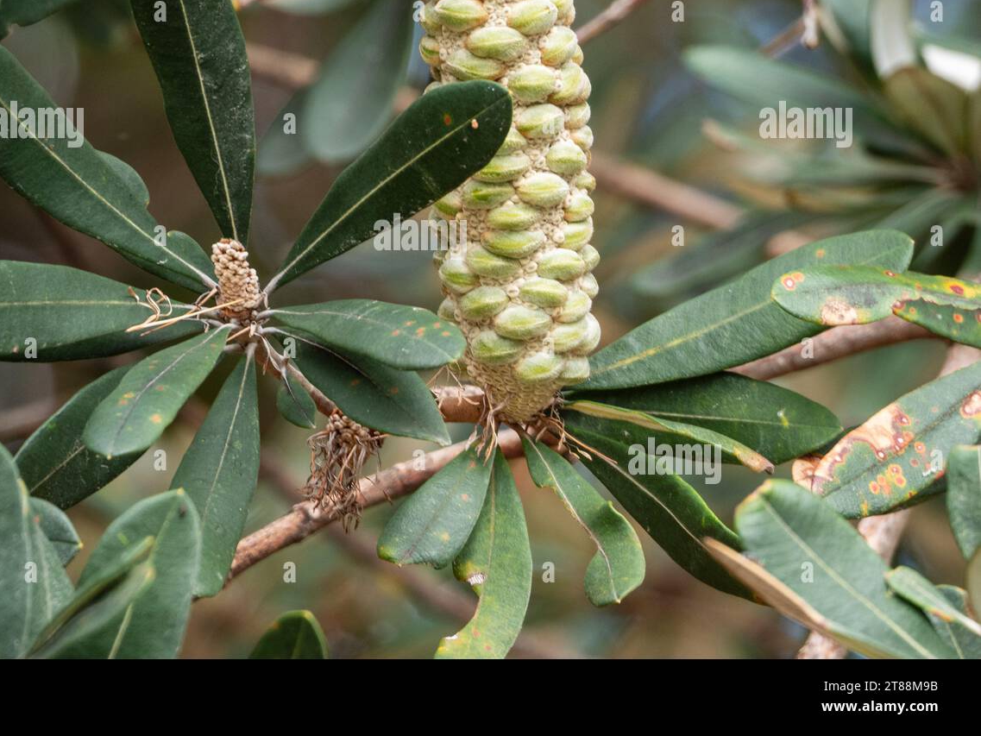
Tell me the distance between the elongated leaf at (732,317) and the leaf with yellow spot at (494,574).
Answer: That's roughly 9.1 centimeters.
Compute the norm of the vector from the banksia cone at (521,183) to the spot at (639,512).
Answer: roughly 9.3 centimeters
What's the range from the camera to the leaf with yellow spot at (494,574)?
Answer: Estimated at 39.5 centimeters.
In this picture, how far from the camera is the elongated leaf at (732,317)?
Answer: The camera is 40.5 centimeters from the elongated leaf at (732,317).
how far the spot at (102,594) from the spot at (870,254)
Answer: It comes to 21.3 centimeters.
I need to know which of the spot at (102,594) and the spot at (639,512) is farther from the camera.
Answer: The spot at (639,512).
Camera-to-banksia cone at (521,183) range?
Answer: 39.9 centimeters or so.
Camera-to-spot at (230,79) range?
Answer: Roughly 39.6 centimeters from the viewpoint.
